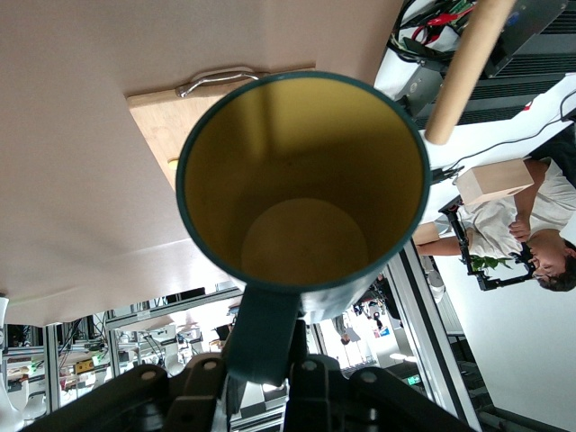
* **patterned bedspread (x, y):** not found
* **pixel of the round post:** (469, 67)
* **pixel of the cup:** (301, 184)
